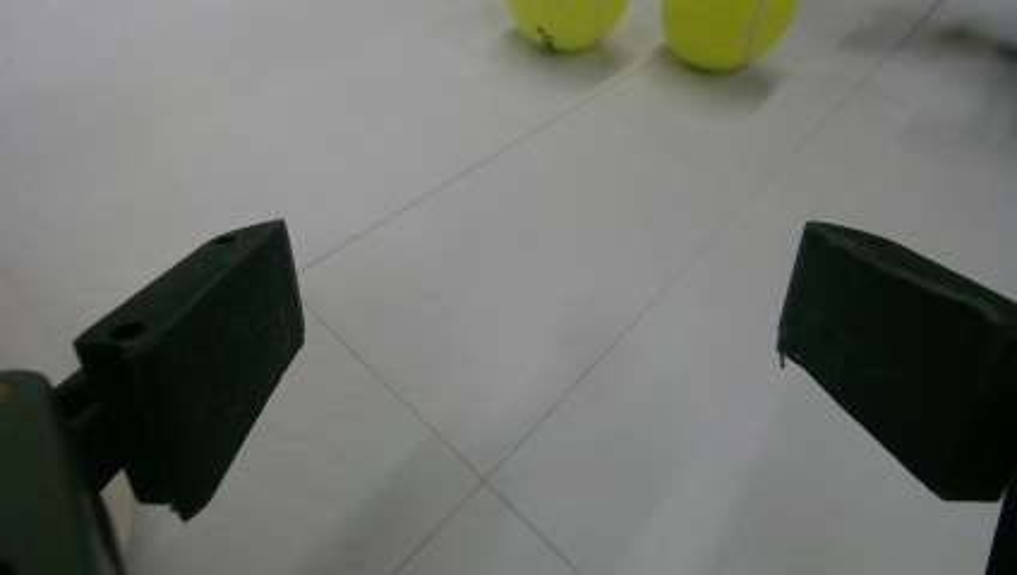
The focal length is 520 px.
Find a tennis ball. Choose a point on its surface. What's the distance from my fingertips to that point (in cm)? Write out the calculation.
Where the fingertips would meet: at (531, 265), depth: about 10.8 cm
Tennis ball: at (723, 32), depth: about 25.2 cm
Forward = object depth - fingertip depth = 25.2 - 10.8 = 14.4 cm
Right of the fingertips: about 10.0 cm
Down from the fingertips: about -12.0 cm
Straight-line distance = sqrt(forward^2 + right^2 + down^2) = sqrt(14.4^2 + 10.0^2 + (-12.0)^2) = 21.2 cm
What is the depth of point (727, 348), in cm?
16.9
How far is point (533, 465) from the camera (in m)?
0.137
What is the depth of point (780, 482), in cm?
14.2
